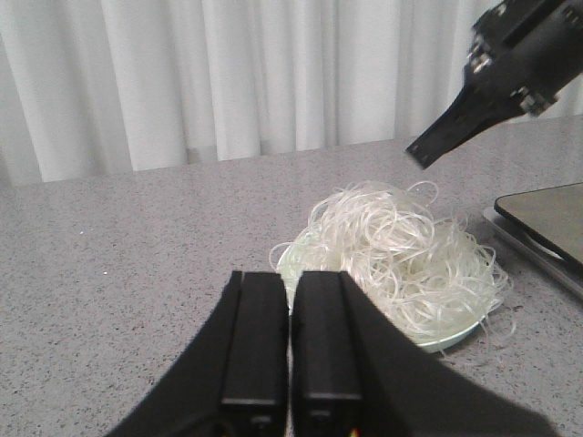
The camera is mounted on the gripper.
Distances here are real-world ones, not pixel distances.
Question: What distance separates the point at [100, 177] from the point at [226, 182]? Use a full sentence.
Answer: The direct distance between the point at [100, 177] and the point at [226, 182] works out to 8.0 inches.

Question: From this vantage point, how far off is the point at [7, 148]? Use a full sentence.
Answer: The point at [7, 148] has a depth from the camera of 26.8 inches.

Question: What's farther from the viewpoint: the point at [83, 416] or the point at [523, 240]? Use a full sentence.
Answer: Between the point at [83, 416] and the point at [523, 240], the more distant from the lens is the point at [523, 240].

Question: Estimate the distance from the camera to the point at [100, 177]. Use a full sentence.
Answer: Measured from the camera, the point at [100, 177] is 27.0 inches away.

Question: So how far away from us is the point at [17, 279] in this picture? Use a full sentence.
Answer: Measured from the camera, the point at [17, 279] is 17.7 inches away.

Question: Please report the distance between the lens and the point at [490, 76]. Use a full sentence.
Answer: The point at [490, 76] has a depth from the camera of 12.0 inches.

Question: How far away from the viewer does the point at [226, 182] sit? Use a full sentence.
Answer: The distance between the lens and the point at [226, 182] is 25.2 inches.

